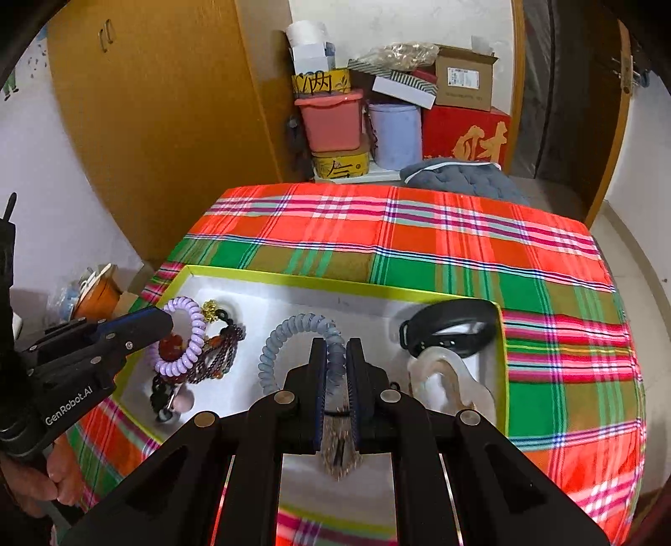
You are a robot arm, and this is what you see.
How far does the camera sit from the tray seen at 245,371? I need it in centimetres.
Approximately 18.3 centimeters.
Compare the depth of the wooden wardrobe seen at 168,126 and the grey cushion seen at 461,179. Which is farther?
The grey cushion.
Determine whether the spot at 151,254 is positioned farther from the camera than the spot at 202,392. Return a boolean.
True
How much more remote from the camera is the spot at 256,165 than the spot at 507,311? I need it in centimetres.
Approximately 45.3 centimeters.
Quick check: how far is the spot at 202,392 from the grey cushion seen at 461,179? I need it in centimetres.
Approximately 83.1 centimeters.
